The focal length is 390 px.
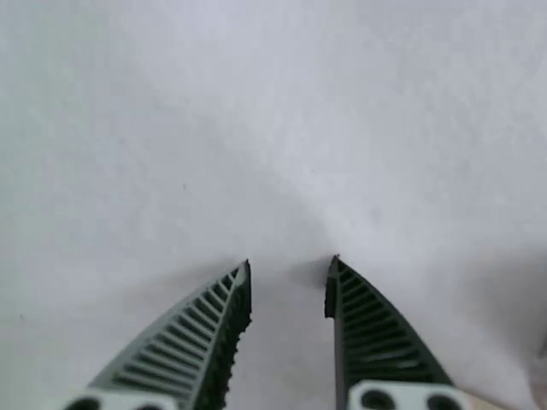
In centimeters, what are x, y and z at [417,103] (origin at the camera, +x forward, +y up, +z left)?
(11.6, 3.1, -4.3)

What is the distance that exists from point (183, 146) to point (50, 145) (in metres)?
0.042

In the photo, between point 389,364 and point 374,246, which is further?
point 374,246

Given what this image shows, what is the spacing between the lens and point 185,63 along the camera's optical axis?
0.382 feet

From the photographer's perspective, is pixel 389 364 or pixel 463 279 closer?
pixel 389 364

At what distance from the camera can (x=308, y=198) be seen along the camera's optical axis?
12.2 cm

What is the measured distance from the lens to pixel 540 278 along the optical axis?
0.406ft

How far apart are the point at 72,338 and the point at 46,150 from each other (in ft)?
0.211

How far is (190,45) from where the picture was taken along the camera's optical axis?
11.5cm

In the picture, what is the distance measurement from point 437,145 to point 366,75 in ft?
0.099

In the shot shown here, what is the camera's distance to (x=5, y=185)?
12.5 centimetres

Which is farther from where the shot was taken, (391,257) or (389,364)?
(391,257)

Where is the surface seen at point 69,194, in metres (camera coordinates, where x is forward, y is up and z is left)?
(0.125, 0.004, 0.066)

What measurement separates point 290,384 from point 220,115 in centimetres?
9.3

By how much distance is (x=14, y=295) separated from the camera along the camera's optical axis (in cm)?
13.2

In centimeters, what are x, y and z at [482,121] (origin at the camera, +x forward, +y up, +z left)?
(11.6, 2.5, -6.3)

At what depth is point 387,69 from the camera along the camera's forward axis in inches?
4.52

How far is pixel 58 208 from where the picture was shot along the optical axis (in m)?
0.126

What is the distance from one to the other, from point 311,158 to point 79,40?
78mm

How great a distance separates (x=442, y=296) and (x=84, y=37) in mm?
138

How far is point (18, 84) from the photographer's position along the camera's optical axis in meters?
0.119
